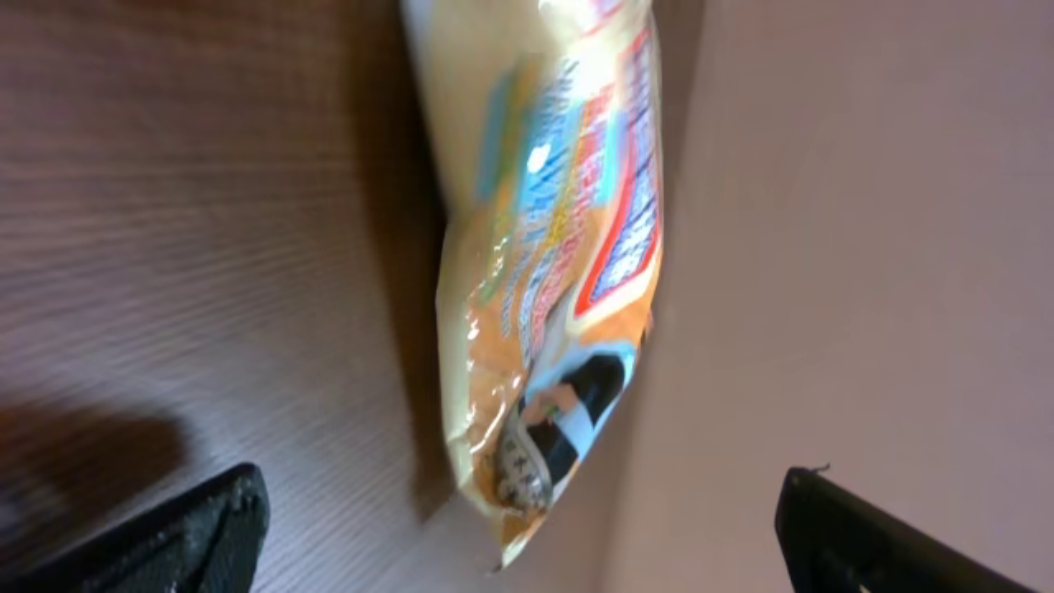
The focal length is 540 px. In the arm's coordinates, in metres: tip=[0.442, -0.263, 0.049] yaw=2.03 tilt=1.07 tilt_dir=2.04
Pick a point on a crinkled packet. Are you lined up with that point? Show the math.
Crinkled packet: pixel (536, 66)
Going straight down, the gripper lands at: (319, 406)
Gap right in the picture ≈ 0.038 m
Gap up in the picture ≈ 0.069 m
Picture right, in the arm's axes = (cos(yaw), sin(yaw)) = (cos(2.03), sin(2.03)) = (-0.443, 0.896)
Picture up, in the arm's axes = (-sin(yaw), cos(yaw)) = (-0.896, -0.443)
Move = gap right · picture right + gap up · picture up = 0.038 · (-0.443, 0.896) + 0.069 · (-0.896, -0.443) = (-0.079, 0.003) m
Goal = tip + move = (0.442, -0.263) + (-0.079, 0.003) = (0.363, -0.260) m
Distance to move = √((-0.079)² + 0.003²) = 0.079 m
Lined up (within 0.02 m)? 0.079 ≥ 0.02, so no
